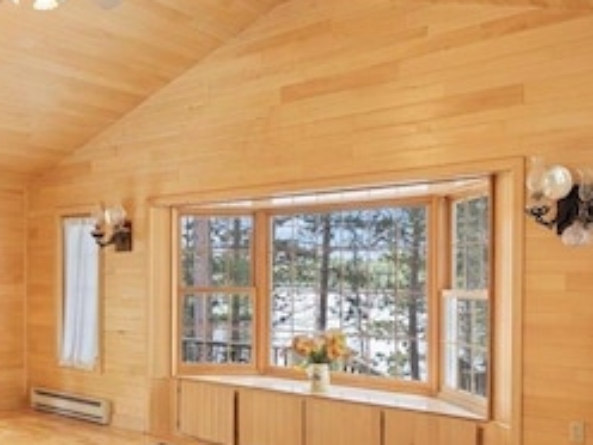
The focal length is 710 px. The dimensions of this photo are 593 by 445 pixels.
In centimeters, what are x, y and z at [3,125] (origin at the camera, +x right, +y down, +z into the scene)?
(-250, -83, 574)

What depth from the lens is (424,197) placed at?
564 cm

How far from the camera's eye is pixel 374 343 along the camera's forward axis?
5855 mm

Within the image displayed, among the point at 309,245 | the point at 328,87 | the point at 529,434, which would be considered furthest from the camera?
the point at 309,245

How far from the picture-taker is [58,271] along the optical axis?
266 inches

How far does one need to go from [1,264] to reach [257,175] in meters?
3.09

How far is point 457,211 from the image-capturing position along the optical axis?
5.52 m

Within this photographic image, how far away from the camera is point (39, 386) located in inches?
268

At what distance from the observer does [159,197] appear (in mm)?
6048

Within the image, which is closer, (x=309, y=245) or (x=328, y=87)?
(x=328, y=87)

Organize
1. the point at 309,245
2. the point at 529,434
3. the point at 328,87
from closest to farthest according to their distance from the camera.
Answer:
1. the point at 529,434
2. the point at 328,87
3. the point at 309,245

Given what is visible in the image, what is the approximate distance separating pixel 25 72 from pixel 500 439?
405 centimetres

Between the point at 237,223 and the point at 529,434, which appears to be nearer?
the point at 529,434

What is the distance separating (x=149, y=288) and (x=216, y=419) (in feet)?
4.15

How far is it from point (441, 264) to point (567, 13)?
6.44 ft

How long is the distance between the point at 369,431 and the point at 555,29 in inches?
109

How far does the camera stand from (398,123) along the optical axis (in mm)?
4923

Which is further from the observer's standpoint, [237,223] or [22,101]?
[237,223]

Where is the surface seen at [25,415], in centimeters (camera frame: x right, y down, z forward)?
(-270, 192, 663)

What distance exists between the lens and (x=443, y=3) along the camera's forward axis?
4.74m

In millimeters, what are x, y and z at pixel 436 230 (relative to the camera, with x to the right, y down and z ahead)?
(994, 74, 5623)

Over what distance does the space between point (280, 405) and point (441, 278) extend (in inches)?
60.2

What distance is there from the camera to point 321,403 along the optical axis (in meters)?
5.24
